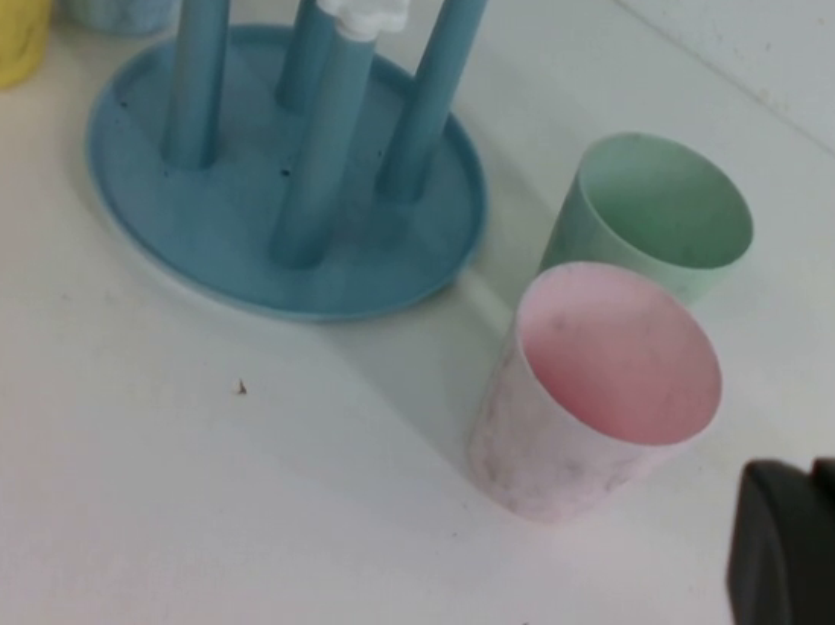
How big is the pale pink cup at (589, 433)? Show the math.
Physical span ~ 9.9 cm
Edge pixels: (557, 521), (647, 280)
Span in pixels = sqrt((647 - 557)**2 + (521 - 280)**2) = 257 px
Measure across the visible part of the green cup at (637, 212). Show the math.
Physical span ~ 7.7 cm
Edge pixels: (569, 196), (752, 239)
Span in pixels = sqrt((752 - 569)**2 + (239 - 196)**2) = 188 px
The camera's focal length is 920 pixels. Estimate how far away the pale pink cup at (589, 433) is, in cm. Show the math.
Depth = focal length * physical span / span in pixels = 920 * 9.9 / 257 = 35.4 cm
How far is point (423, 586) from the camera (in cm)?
33.6
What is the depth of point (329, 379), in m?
0.379
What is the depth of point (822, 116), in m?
0.598
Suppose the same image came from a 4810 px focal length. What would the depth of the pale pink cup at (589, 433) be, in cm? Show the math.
Depth = focal length * physical span / span in pixels = 4810 * 9.9 / 257 = 185.3 cm
